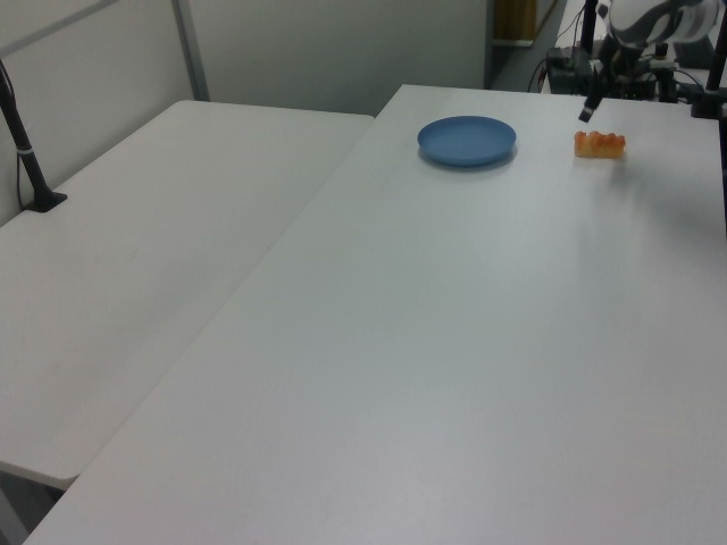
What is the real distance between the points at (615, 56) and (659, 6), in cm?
22.4
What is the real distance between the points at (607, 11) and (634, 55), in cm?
9.7
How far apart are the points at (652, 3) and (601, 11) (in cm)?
24.4
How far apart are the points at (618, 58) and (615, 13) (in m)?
0.170
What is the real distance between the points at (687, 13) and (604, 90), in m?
0.218
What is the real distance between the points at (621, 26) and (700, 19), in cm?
12.9
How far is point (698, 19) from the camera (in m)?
1.134
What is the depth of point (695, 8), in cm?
112.5
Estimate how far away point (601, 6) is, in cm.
131.6
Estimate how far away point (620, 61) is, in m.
1.302
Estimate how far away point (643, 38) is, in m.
1.130
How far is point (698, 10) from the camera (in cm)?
112.7
